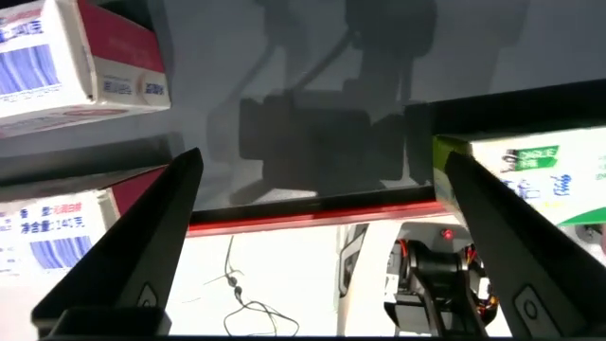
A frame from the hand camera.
nearest pick (point (x=329, y=313), point (x=330, y=144)) - Point (x=330, y=144)
point (x=203, y=326) vs point (x=130, y=109) nearer - Point (x=130, y=109)
deeper of point (x=435, y=30) and point (x=195, y=167) - Point (x=435, y=30)
depth at point (x=379, y=91) - 17.0 cm
true distance point (x=435, y=30) to point (x=195, y=167) - 13.8 cm
